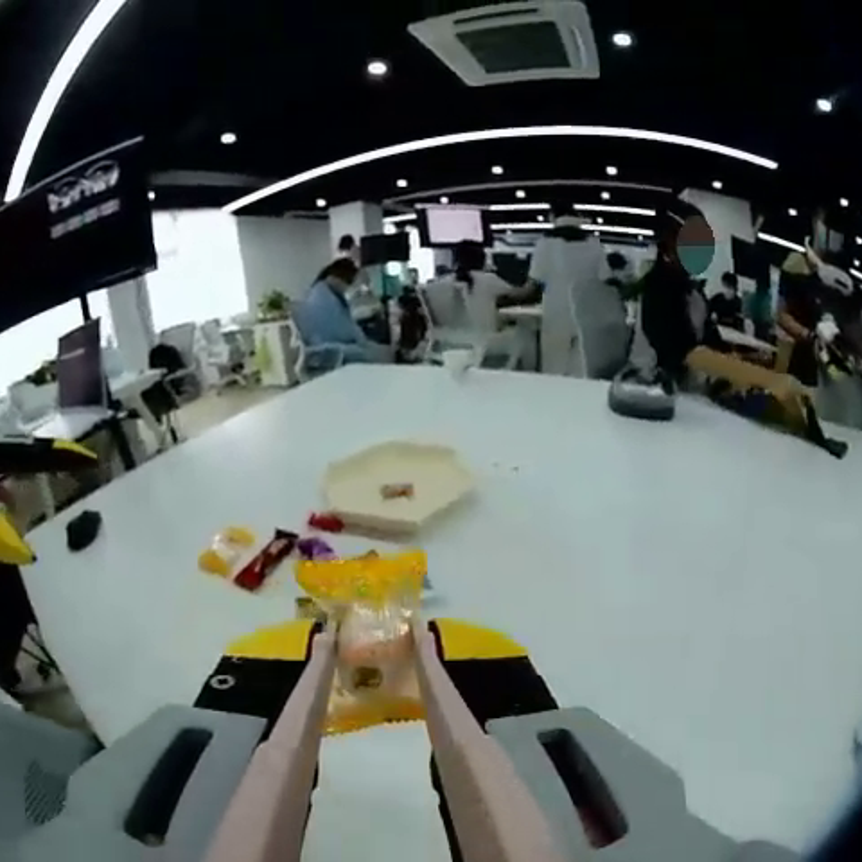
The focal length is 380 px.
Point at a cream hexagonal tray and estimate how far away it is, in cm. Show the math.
Pixel: (431, 467)
Edges: (324, 487), (471, 487)
Apparent size = 471 - 324 = 147 px
Actual size ≈ 20.7 cm
Depth = focal length · actual size / apparent size = 380 · 20.7 / 147 = 53.5 cm
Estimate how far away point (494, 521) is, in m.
0.449
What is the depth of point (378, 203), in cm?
561.2
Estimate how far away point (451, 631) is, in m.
0.096
